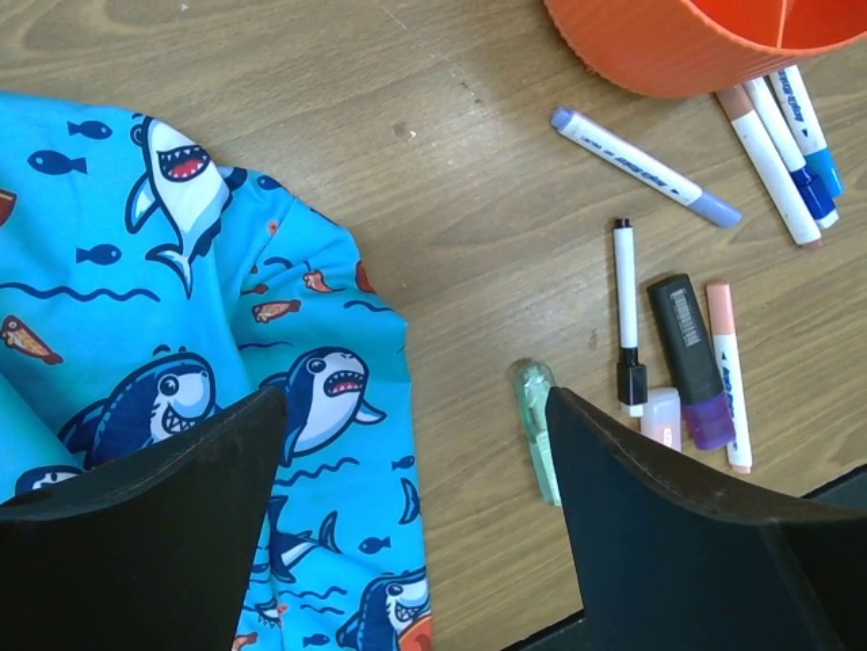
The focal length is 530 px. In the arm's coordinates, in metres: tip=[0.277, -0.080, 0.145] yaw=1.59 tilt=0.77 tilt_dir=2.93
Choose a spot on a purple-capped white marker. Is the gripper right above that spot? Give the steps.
Purple-capped white marker: pixel (645, 166)
Going straight down, the gripper lands at: (379, 347)
Gap right in the image ≈ 0.145 m
Gap up in the image ≈ 0.087 m
Image right, in the arm's axes = (cos(yaw), sin(yaw)) = (cos(1.59), sin(1.59)) = (-0.019, 1.000)
Image up, in the arm's axes = (-sin(yaw), cos(yaw)) = (-1.000, -0.019)
Move = gap right * image right + gap up * image up = 0.145 * (-0.019, 1.000) + 0.087 * (-1.000, -0.019) = (-0.090, 0.143) m
Goal = tip + move = (0.277, -0.080) + (-0.090, 0.143) = (0.187, 0.063) m
Distance to move = sqrt((-0.090)^2 + 0.143^2) = 0.169 m
Lined up (within 0.02 m)? 0.169 >= 0.02, so no
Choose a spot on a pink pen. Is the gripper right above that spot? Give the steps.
Pink pen: pixel (728, 380)
Going straight down, the gripper lands at: (379, 347)
Gap right in the image ≈ 0.211 m
Gap up in the image ≈ -0.033 m
Image right, in the arm's axes = (cos(yaw), sin(yaw)) = (cos(1.59), sin(1.59)) = (-0.019, 1.000)
Image up, in the arm's axes = (-sin(yaw), cos(yaw)) = (-1.000, -0.019)
Move = gap right * image right + gap up * image up = 0.211 * (-0.019, 1.000) + (-0.033) * (-1.000, -0.019) = (0.029, 0.212) m
Goal = tip + move = (0.277, -0.080) + (0.029, 0.212) = (0.306, 0.132) m
Distance to move = sqrt(0.029^2 + 0.212^2) = 0.214 m
Lined up (within 0.02 m)? 0.214 >= 0.02, so no
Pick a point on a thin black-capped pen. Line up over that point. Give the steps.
Thin black-capped pen: pixel (626, 316)
Going straight down, the gripper lands at: (379, 347)
Gap right in the image ≈ 0.141 m
Gap up in the image ≈ 0.007 m
Image right, in the arm's axes = (cos(yaw), sin(yaw)) = (cos(1.59), sin(1.59)) = (-0.019, 1.000)
Image up, in the arm's axes = (-sin(yaw), cos(yaw)) = (-1.000, -0.019)
Move = gap right * image right + gap up * image up = 0.141 * (-0.019, 1.000) + 0.007 * (-1.000, -0.019) = (-0.010, 0.141) m
Goal = tip + move = (0.277, -0.080) + (-0.010, 0.141) = (0.267, 0.061) m
Distance to move = sqrt((-0.010)^2 + 0.141^2) = 0.141 m
Lined up before moving (within 0.02 m)? 0.141 >= 0.02, so no
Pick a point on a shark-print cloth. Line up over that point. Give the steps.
Shark-print cloth: pixel (136, 271)
Going straight down, the gripper lands at: (379, 347)
Gap right in the image ≈ -0.099 m
Gap up in the image ≈ 0.036 m
Image right, in the arm's axes = (cos(yaw), sin(yaw)) = (cos(1.59), sin(1.59)) = (-0.019, 1.000)
Image up, in the arm's axes = (-sin(yaw), cos(yaw)) = (-1.000, -0.019)
Move = gap right * image right + gap up * image up = -0.099 * (-0.019, 1.000) + 0.036 * (-1.000, -0.019) = (-0.034, -0.100) m
Goal = tip + move = (0.277, -0.080) + (-0.034, -0.100) = (0.243, -0.180) m
Distance to move = sqrt((-0.034)^2 + (-0.100)^2) = 0.106 m
Lined up before moving (within 0.02 m)? 0.106 >= 0.02, so no
